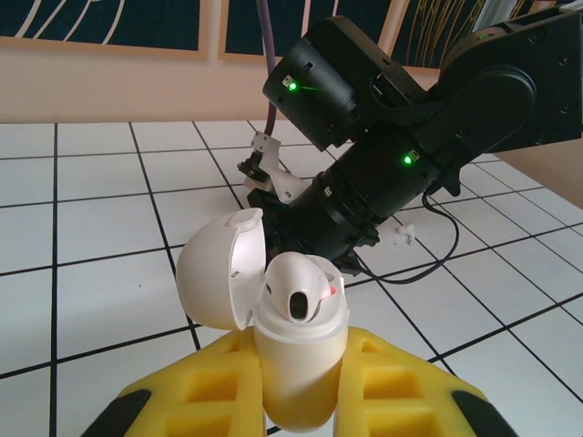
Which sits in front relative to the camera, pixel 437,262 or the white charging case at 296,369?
white charging case at 296,369
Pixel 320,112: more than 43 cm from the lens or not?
Nope
